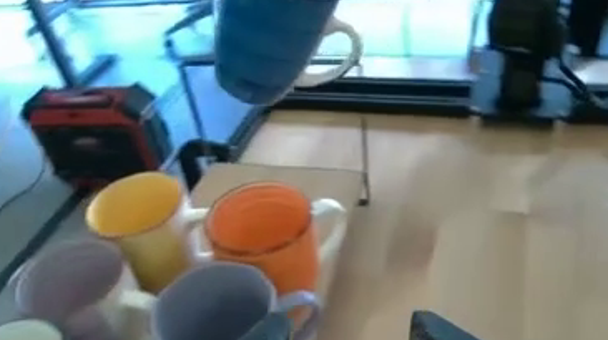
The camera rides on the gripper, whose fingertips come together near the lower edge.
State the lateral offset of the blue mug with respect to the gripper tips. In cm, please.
2.6 to the left
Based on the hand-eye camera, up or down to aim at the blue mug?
up
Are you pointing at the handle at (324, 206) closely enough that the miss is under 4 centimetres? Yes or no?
no
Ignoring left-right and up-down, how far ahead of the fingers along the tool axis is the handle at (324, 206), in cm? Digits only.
33.6
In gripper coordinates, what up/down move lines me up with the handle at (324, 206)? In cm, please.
7.4 down
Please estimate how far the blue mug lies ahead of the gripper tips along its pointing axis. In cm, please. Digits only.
30.8
